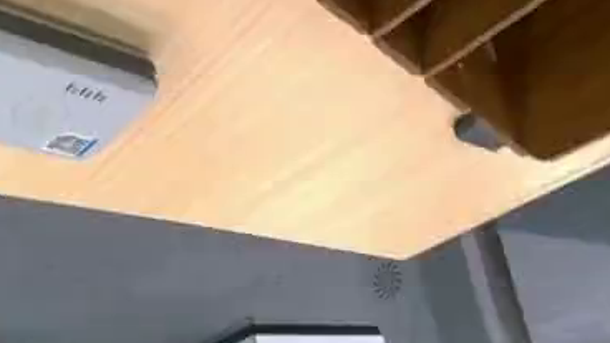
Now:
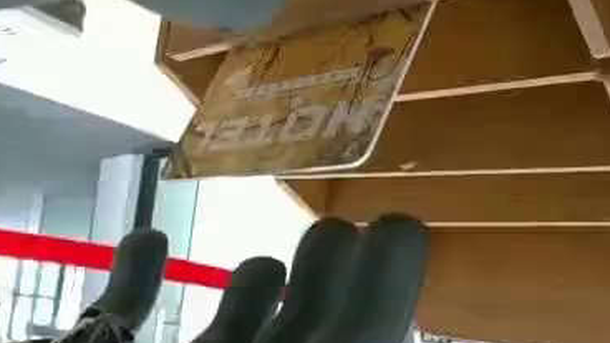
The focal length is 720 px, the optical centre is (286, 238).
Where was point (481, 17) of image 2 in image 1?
out of view
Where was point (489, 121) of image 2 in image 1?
out of view
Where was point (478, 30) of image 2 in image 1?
out of view
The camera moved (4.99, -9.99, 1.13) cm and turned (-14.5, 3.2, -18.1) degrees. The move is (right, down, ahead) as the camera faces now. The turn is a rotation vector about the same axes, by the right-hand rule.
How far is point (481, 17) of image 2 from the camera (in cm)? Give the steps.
In image 1: out of view, so can't triangulate
Depth ~ 14.8 cm
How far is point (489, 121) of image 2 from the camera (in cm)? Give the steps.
In image 1: out of view, so can't triangulate
Depth ~ 16.7 cm
